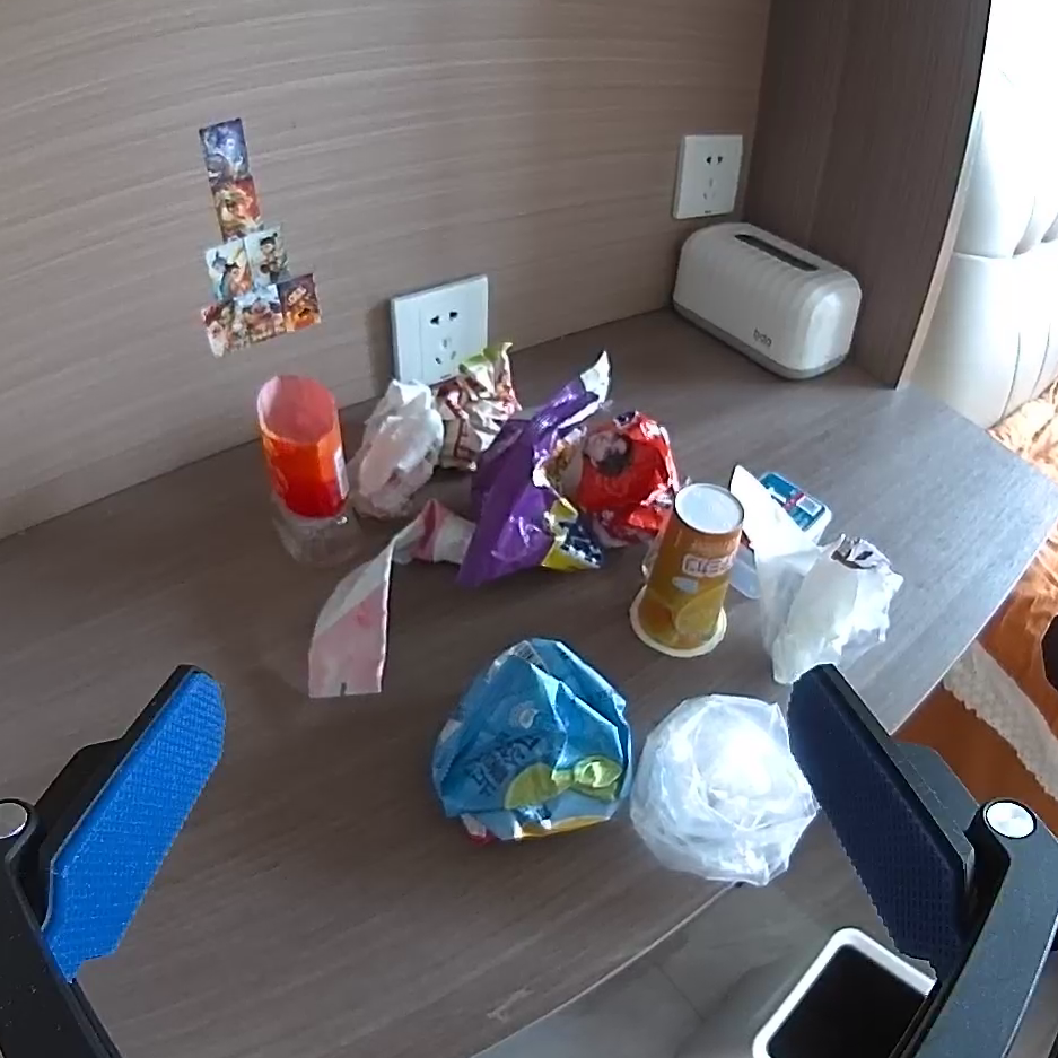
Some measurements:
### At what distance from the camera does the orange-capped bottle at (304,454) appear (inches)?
About 14.1 in.

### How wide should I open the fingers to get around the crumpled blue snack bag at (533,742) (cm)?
About 8.6 cm.

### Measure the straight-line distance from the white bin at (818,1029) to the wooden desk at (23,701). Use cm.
About 104.4 cm.

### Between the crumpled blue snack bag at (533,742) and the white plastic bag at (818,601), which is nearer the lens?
The crumpled blue snack bag.

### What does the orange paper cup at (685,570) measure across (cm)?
About 4.5 cm.

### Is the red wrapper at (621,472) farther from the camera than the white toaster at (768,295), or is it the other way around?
The white toaster.

